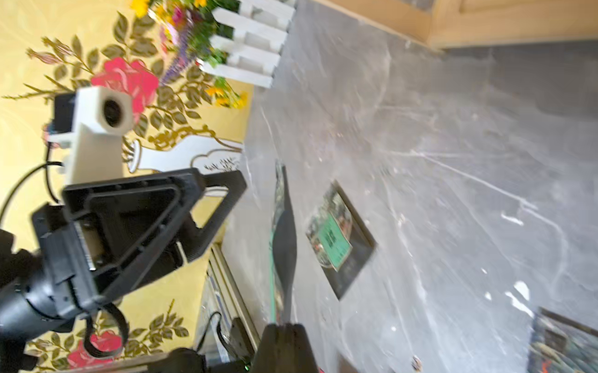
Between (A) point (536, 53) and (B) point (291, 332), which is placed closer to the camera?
(B) point (291, 332)

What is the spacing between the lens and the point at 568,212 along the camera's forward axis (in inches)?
7.21

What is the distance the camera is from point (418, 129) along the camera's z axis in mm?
267

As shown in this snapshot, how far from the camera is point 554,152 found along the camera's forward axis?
7.44 inches

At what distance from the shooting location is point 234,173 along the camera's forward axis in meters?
0.234

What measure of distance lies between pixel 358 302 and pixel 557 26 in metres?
0.245

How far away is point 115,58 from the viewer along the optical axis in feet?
1.680

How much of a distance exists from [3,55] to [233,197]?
19.74 inches

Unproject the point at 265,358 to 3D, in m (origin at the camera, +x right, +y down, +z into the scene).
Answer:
(-0.009, 0.040, 0.080)

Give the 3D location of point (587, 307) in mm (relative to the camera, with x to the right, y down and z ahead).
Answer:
(147, 57, 175)

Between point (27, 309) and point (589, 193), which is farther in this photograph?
point (27, 309)

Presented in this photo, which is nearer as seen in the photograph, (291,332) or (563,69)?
(291,332)

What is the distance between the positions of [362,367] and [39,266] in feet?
0.905

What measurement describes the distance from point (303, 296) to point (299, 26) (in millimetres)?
352

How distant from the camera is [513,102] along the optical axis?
0.681ft

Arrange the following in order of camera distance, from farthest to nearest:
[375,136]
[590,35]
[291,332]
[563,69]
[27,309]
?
1. [375,136]
2. [27,309]
3. [563,69]
4. [590,35]
5. [291,332]

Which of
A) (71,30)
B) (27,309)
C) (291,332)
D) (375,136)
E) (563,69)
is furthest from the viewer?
(71,30)

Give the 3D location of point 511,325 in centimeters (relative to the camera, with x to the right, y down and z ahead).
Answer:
(12.7, 7.7, 20.3)

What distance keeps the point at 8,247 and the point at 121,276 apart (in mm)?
114

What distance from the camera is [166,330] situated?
2.425 feet

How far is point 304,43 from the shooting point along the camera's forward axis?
436mm

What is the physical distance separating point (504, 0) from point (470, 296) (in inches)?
7.06

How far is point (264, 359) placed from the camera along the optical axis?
0.080m
